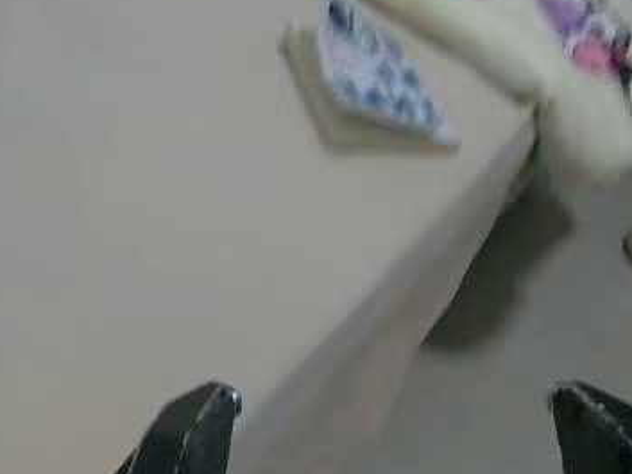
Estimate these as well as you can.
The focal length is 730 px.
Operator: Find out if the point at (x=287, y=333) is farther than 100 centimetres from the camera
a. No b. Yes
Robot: a
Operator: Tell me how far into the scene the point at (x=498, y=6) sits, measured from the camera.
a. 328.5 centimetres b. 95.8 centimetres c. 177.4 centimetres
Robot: b
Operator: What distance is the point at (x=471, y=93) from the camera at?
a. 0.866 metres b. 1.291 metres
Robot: a
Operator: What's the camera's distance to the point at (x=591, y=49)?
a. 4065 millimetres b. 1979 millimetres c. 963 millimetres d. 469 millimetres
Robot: c
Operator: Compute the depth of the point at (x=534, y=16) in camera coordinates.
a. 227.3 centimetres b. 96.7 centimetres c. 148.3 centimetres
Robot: b
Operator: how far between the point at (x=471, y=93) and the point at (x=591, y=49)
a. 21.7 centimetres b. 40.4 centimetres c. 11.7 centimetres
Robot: a
